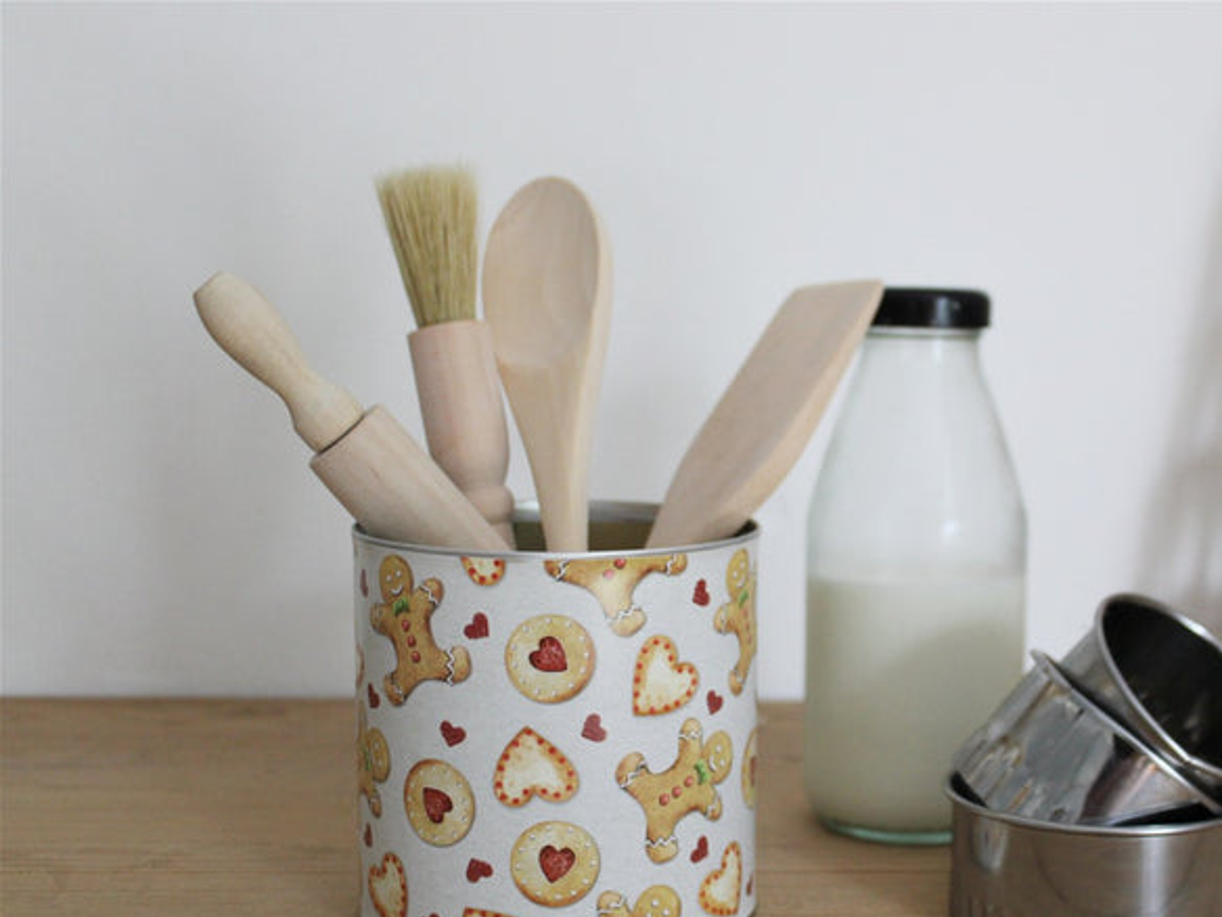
The spot at column 469, row 135 vs the glass milk bottle at column 909, row 574, which is nearer the lens?
The glass milk bottle at column 909, row 574
depth of the wooden pastry brush at column 448, row 331
0.636 m
Which one's nearer, the cookie-patterned tin at column 555, row 750 or the spot at column 275, row 549?
The cookie-patterned tin at column 555, row 750
How long would a straight line from the wooden pastry brush at column 448, row 331 to the wooden rolling pin at column 344, row 430 be?
0.046 m
The wooden rolling pin at column 344, row 430 — depth?
0.607 m
How far away from the viewer does the wooden spoon at column 549, row 338 sit?
0.639 m
In this image, is the spot at column 1156, row 564 over 0.4 m away from the camera?
Yes
distance camera the spot at column 21, row 346
0.872 m
